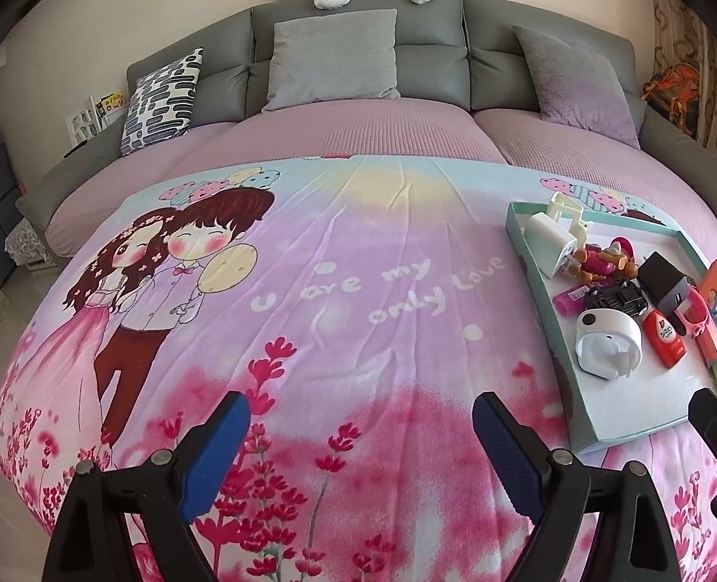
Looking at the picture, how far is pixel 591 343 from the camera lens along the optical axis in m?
0.169

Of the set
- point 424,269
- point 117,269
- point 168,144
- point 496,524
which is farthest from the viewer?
point 168,144

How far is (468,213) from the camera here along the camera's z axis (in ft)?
0.988

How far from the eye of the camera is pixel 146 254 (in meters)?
0.306

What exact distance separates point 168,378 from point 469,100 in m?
1.081

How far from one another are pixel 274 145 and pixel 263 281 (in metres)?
0.406

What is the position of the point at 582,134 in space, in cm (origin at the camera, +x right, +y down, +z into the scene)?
(59.3, -43.4, 55.8)

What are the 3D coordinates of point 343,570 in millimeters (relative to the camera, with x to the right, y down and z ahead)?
(-8, 139, 102)

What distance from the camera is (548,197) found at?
0.321 meters

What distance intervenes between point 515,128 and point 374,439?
0.757m

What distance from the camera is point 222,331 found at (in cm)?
22.1

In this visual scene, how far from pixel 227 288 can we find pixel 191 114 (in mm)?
1056

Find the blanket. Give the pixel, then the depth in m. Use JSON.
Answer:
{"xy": [342, 279], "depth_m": 0.250}

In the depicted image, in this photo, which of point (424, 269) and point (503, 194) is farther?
point (503, 194)

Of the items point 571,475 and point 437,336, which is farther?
point 437,336

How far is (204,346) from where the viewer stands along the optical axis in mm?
211

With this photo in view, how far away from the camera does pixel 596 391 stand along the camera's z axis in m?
0.153

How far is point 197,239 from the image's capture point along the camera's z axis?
31.1 centimetres
